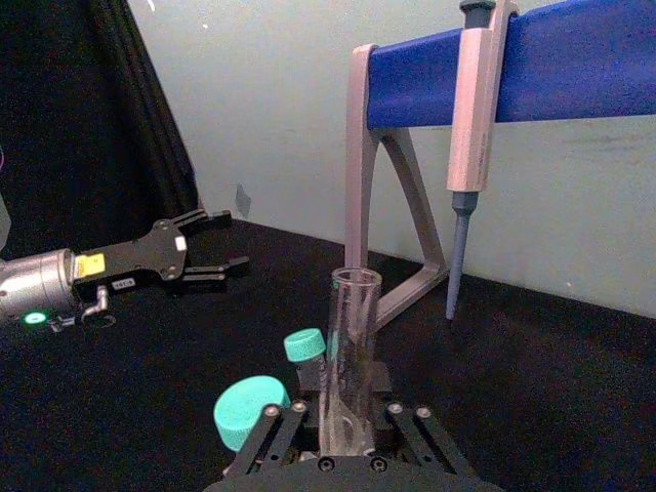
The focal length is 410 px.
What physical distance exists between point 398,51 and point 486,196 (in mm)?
193

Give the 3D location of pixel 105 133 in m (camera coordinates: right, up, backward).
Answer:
(-0.490, 0.251, -0.891)

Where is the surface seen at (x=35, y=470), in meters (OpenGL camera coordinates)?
(-0.241, -0.187, -0.333)

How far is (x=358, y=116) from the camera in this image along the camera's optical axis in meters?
0.36

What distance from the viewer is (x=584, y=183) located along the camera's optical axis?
0.37m

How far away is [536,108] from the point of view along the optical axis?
0.836 feet

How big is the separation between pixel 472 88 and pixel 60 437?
446 millimetres

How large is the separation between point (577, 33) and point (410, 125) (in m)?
0.13

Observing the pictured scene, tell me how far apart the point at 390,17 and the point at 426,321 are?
0.33m

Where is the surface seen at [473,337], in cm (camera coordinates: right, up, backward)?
(14.1, -8.8, -38.5)

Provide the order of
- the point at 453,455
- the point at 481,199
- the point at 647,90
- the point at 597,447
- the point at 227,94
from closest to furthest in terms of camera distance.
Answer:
the point at 453,455 < the point at 647,90 < the point at 597,447 < the point at 481,199 < the point at 227,94

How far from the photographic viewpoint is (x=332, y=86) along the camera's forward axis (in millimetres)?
547

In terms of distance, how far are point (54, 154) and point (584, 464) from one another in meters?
0.99

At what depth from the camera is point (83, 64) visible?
845mm

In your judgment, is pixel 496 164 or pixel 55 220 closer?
pixel 496 164

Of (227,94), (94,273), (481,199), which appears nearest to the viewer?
(94,273)

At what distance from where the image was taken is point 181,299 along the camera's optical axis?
0.58m

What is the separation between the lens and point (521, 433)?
282 millimetres

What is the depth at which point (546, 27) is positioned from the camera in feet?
0.80

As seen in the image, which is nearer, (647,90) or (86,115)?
(647,90)

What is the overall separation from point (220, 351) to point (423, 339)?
0.22 metres

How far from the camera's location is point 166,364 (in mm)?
440

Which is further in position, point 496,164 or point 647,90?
point 496,164
